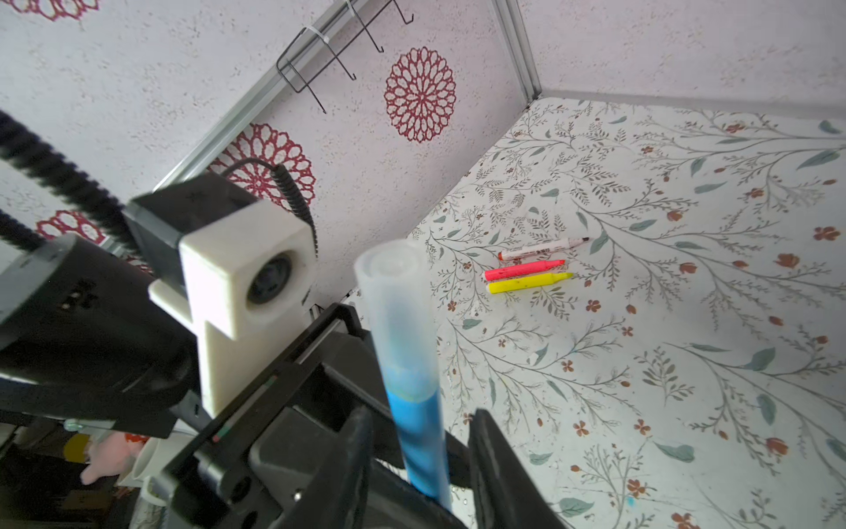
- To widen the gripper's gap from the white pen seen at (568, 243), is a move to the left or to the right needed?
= left
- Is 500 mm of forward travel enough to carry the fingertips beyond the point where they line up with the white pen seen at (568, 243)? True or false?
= True.
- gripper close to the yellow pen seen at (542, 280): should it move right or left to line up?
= right
